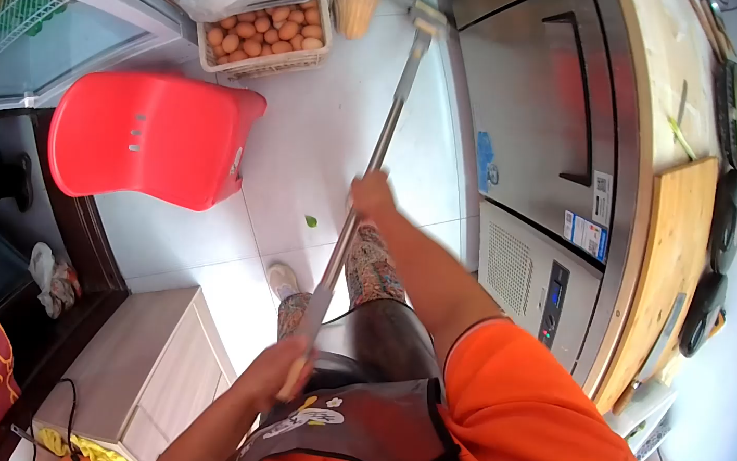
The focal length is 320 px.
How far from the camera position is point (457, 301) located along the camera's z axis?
1.107 ft

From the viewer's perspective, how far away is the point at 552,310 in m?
0.703

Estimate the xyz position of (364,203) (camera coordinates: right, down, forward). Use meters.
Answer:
(-0.006, -0.045, 0.526)

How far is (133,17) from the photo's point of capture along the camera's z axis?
0.398 metres

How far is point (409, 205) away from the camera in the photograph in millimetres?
1214

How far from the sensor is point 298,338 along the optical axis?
420mm

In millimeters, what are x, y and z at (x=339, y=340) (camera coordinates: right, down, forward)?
(-61, 246, 684)

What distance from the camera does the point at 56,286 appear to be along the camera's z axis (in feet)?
2.540

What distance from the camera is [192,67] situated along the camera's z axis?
2.694ft

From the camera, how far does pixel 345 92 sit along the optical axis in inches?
38.97

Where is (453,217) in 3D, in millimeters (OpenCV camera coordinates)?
(335, -53, 1223)

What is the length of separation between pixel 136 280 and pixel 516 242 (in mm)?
1441

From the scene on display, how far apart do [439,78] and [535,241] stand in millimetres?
653

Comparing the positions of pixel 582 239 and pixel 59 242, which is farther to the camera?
pixel 59 242

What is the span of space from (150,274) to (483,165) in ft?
4.384

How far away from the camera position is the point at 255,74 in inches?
33.28

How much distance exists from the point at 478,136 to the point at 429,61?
1.077 ft

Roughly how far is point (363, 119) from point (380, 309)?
2.161 ft

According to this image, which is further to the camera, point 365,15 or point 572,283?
point 365,15

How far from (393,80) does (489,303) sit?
34.44 inches
